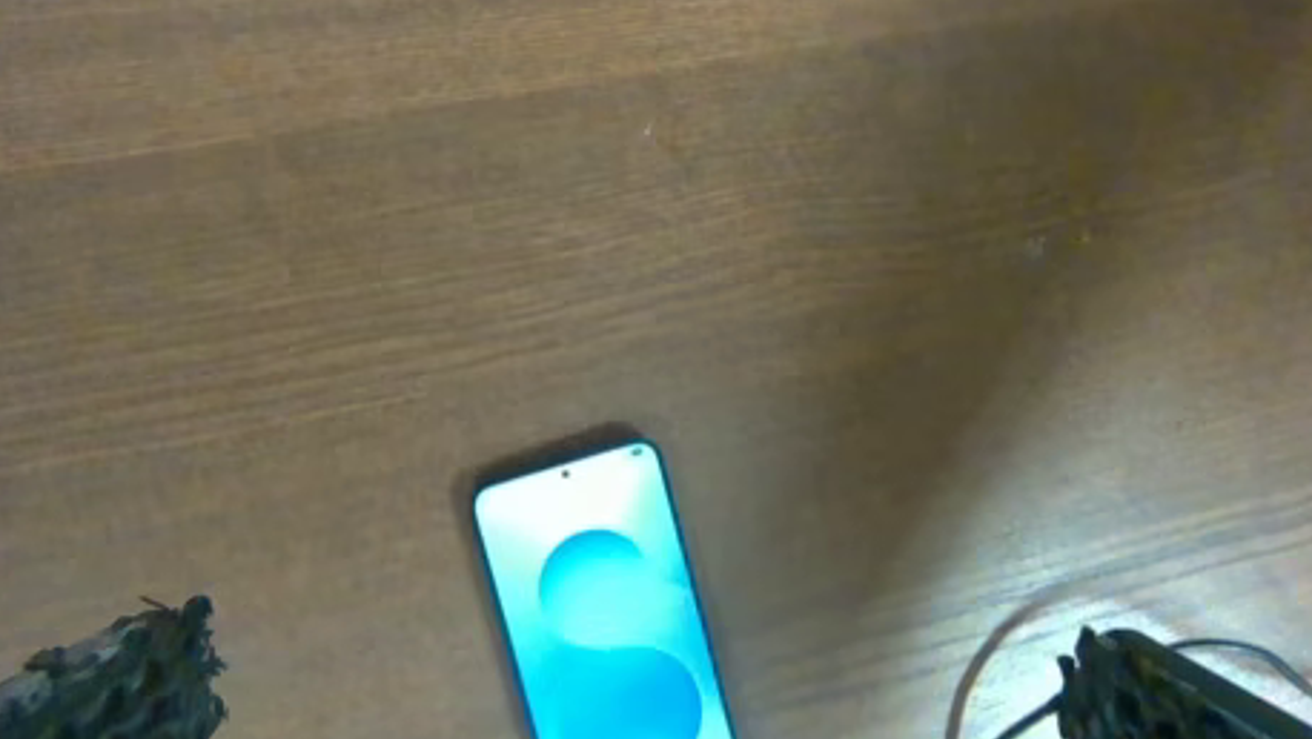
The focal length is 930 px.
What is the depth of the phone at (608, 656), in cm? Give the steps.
Physical size ~ 7.4 cm
Endpoints: (518, 680), (707, 631)
Size in the image = sqrt((707 - 518)**2 + (680 - 631)**2) = 195 px
Depth = focal length * physical size / size in the image = 930 * 7.4 / 195 = 35.3 cm
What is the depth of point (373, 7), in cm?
34.6
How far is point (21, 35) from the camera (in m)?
0.316
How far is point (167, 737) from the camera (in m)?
0.088
